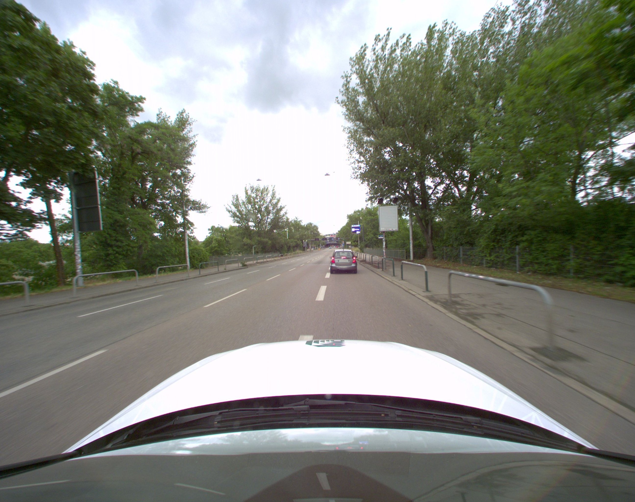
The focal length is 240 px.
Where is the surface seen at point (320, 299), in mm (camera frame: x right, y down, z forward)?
(-50, 1503, 7293)

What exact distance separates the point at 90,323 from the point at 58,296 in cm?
720

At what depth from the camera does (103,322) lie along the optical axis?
5.46 meters

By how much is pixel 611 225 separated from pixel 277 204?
52372 mm

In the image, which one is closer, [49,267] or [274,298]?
[274,298]

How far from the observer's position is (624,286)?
6.27m

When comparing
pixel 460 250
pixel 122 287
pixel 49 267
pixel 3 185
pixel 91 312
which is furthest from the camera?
pixel 49 267

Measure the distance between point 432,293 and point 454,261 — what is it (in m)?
10.9

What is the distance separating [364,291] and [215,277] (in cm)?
1176

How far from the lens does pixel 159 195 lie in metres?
21.8

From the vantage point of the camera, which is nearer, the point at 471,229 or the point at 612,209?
the point at 612,209

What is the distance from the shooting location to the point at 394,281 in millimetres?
10746

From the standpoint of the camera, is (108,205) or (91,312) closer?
(91,312)

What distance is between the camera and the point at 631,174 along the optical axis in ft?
18.8

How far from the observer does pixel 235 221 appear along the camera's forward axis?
57.8 meters

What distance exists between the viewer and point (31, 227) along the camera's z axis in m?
10.4

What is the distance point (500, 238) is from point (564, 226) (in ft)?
12.8

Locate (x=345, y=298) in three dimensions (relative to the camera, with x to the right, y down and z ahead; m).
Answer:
(0.75, 1.50, 7.45)

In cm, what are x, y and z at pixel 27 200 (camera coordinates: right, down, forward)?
(-1282, -210, 1034)

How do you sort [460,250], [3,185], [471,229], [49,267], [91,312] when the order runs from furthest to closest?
[49,267] → [460,250] → [471,229] → [3,185] → [91,312]

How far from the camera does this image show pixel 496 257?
12400mm

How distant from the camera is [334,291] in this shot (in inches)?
341

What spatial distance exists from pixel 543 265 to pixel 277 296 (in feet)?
34.6
